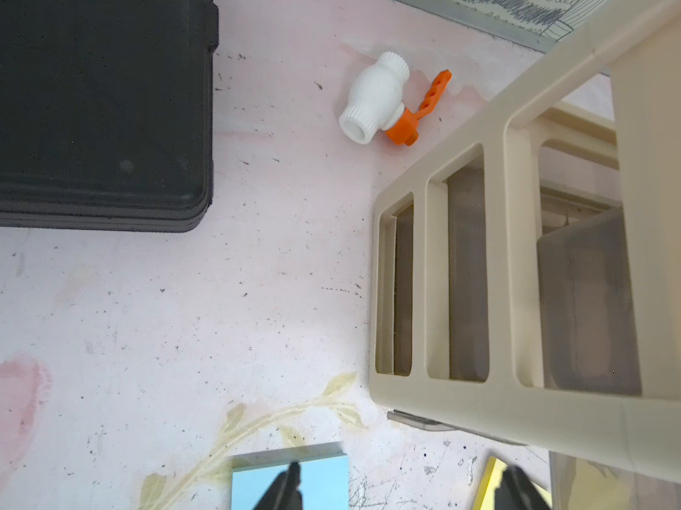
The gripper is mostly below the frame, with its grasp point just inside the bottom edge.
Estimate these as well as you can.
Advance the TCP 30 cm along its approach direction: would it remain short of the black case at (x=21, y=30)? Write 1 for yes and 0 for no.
0
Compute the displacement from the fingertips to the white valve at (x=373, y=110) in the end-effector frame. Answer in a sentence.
Getting the fingertips onto the white valve at (x=373, y=110) requires moving 2.1 cm left, 4.1 cm up and 28.3 cm forward.
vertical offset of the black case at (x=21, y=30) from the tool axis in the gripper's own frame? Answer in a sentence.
The gripper's vertical error to the black case at (x=21, y=30), expressed in its own frame, is 9.2 cm up.
